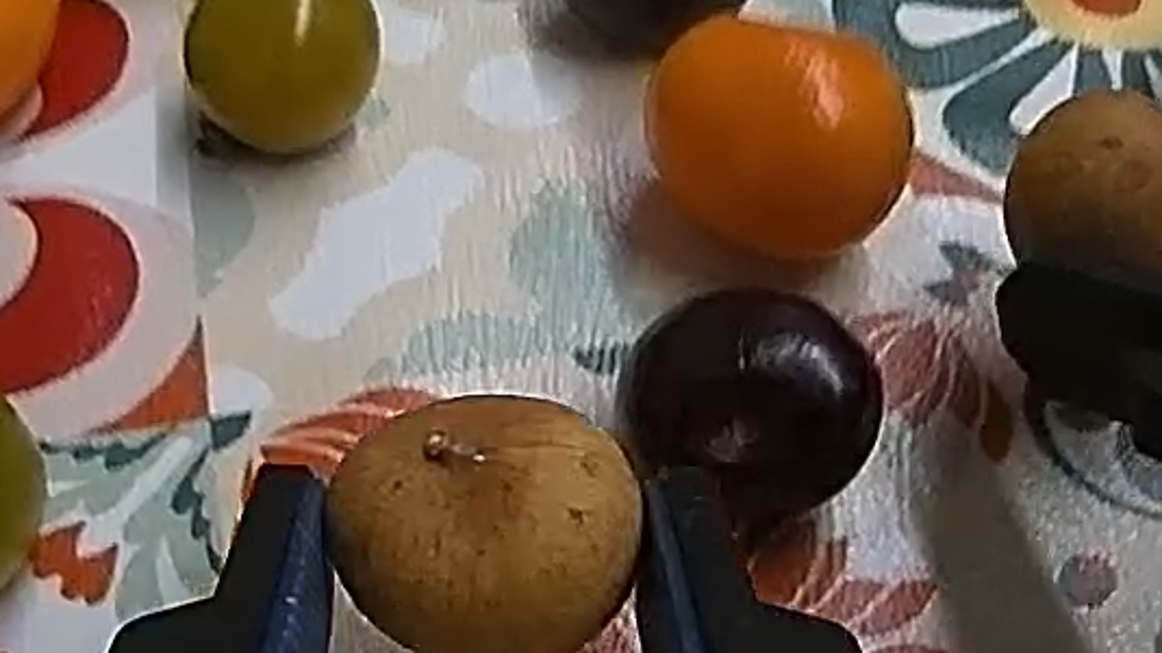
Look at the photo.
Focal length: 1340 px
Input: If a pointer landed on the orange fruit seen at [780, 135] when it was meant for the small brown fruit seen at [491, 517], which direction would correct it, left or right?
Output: left
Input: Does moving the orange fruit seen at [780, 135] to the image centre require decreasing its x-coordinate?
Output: yes
